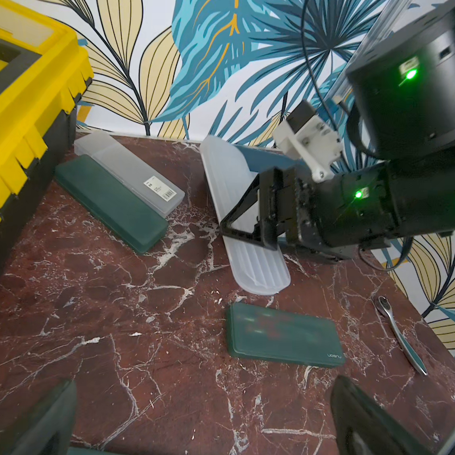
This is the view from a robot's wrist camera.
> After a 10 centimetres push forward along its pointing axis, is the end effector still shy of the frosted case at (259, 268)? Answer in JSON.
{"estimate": true}
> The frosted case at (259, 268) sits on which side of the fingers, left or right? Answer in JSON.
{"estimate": "right"}
